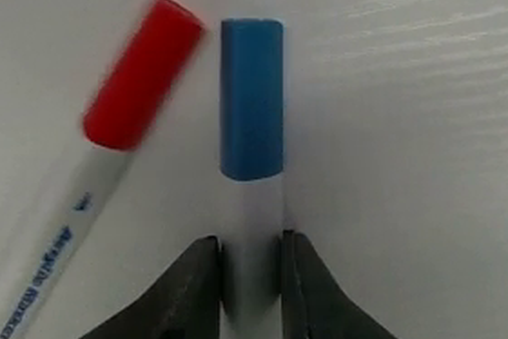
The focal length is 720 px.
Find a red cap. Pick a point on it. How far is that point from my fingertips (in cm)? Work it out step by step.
Where the fingertips would meet: pixel (250, 254), depth ≈ 14.9 cm
Red cap: pixel (129, 100), depth ≈ 14.4 cm
Ahead = object depth − fingertip depth = 14.4 − 14.9 = -0.5 cm
Right of the fingertips ≈ -2.4 cm
Down from the fingertips ≈ -3.1 cm
Total distance = √(ahead² + right² + down²) = √((-0.5)² + (-2.4)² + (-3.1)²) = 4.0 cm
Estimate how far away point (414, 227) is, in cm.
14.6
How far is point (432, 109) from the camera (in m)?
0.140
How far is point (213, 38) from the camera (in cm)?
14.2
